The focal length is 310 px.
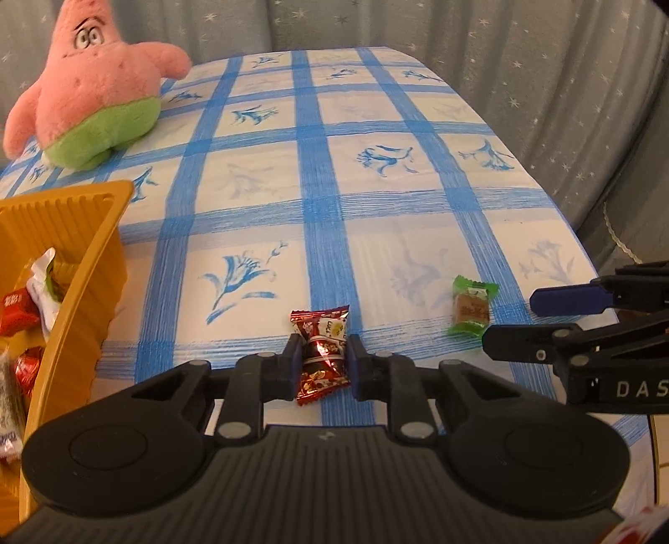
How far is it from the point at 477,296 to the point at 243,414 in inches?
6.05

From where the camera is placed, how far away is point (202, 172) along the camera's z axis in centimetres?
26.1

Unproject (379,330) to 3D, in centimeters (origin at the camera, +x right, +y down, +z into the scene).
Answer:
(3.1, 3.8, 17.7)

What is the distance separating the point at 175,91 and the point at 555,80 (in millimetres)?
858

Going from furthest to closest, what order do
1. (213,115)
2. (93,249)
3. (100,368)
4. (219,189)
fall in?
1. (213,115)
2. (219,189)
3. (100,368)
4. (93,249)

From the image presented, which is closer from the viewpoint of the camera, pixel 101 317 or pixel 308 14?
pixel 101 317

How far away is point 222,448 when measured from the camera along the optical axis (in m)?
0.055

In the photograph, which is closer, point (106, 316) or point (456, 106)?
point (106, 316)

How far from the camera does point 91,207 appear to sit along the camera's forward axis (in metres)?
0.169

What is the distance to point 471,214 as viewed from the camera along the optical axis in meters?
0.228

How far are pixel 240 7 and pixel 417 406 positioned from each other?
60.2 cm

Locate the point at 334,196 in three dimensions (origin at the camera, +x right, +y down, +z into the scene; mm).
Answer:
(6, -54, 238)

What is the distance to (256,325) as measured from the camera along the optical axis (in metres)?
0.180

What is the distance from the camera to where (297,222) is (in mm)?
224

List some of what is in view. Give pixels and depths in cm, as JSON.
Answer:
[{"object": "red snack packet", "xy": [320, 331], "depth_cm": 15.5}, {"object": "candy", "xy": [473, 306], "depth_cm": 16.8}, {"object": "orange bin", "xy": [84, 260], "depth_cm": 13.2}, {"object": "blue-checked tablecloth", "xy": [376, 218], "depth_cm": 22.5}]

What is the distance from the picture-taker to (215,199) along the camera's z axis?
0.240 m

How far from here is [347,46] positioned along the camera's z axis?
0.527m

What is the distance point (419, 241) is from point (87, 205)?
23.8 centimetres
